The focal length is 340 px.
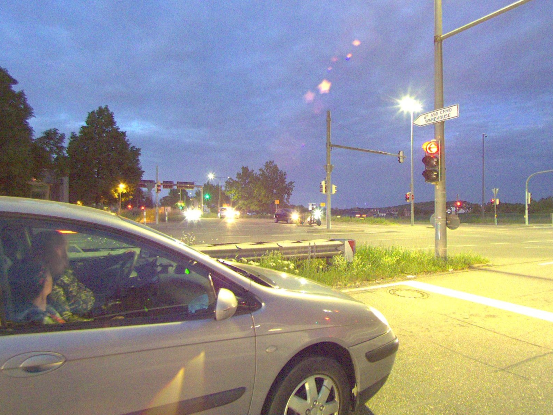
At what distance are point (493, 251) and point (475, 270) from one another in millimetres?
5137

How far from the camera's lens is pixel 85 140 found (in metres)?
38.7

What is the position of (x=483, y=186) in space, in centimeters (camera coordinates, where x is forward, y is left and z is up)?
(5030, -3013, 287)

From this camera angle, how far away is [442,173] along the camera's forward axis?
31.9 ft

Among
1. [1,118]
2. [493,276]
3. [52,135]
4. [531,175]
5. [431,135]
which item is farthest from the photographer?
[531,175]

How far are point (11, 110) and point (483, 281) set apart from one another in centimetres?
3167

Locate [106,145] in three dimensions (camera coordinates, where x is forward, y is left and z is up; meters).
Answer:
(39.38, 19.86, 6.93)

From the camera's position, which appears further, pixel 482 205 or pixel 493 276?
pixel 482 205

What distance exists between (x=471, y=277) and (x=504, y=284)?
0.66 meters

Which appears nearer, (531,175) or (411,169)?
(411,169)

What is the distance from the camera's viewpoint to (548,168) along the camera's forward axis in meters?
35.8

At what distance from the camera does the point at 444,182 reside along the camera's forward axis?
9.78m

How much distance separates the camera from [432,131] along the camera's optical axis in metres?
10.0

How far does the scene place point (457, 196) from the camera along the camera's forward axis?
4854cm

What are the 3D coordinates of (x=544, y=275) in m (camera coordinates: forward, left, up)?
(8.16, -6.34, -1.54)

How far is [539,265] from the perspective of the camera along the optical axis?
9.72 meters

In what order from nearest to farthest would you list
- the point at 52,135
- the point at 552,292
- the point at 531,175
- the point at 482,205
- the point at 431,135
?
1. the point at 552,292
2. the point at 431,135
3. the point at 52,135
4. the point at 531,175
5. the point at 482,205

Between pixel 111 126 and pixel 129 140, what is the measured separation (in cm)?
295

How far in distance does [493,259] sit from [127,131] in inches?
1650

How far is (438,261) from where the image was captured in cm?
898

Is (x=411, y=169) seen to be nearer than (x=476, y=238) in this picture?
No

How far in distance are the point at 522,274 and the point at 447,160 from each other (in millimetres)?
3345

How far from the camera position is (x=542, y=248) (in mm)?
14523
